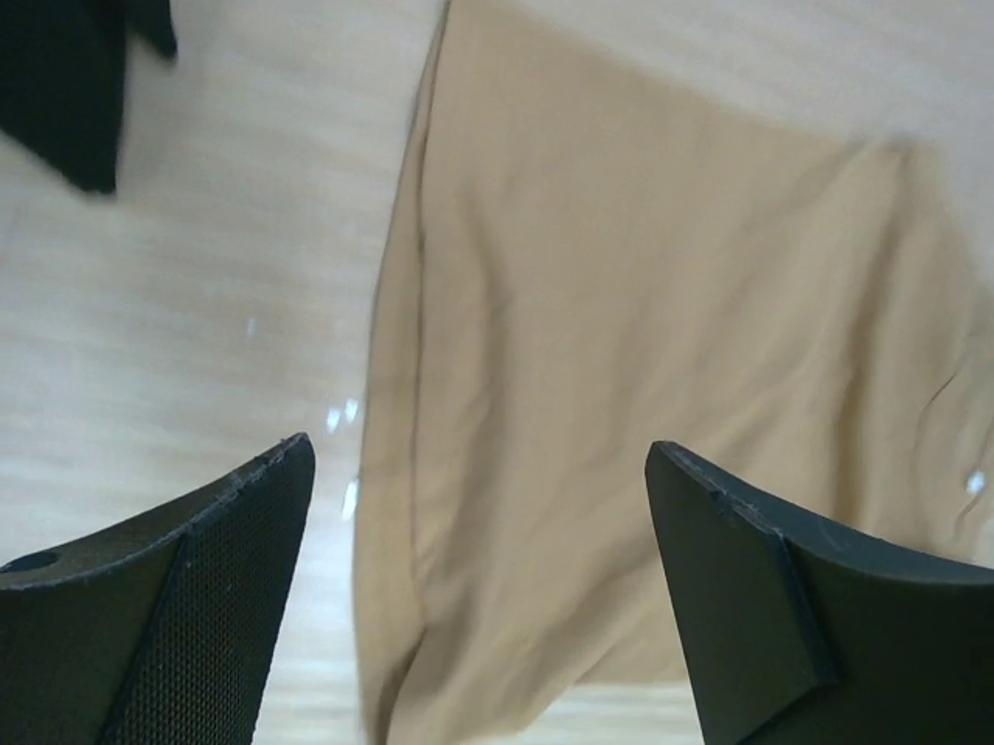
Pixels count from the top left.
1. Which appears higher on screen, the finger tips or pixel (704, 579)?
the finger tips
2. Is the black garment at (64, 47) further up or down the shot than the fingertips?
up
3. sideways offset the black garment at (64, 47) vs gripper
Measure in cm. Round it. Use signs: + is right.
-14
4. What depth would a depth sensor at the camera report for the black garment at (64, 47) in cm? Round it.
20
